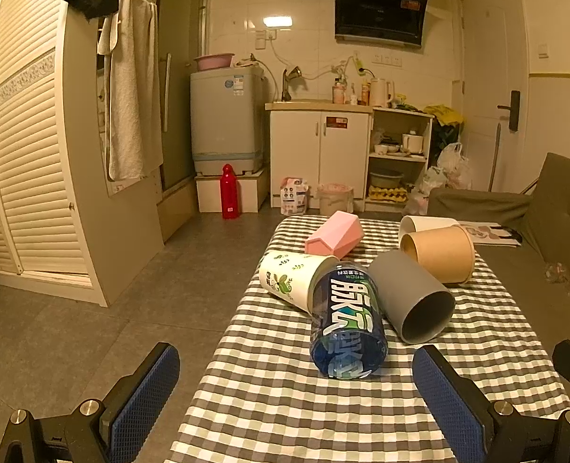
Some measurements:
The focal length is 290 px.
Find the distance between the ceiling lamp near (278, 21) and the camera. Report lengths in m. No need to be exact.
Its depth is about 2.01 meters.
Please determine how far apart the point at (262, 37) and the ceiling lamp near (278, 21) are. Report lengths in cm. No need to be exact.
I'd say 20 centimeters.
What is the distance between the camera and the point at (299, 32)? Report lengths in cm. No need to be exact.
Somewhere near 203 centimeters.
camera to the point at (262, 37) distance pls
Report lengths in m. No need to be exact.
2.08 meters, roughly.
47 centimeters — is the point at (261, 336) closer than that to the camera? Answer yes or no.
yes
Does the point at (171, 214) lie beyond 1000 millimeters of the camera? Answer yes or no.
yes
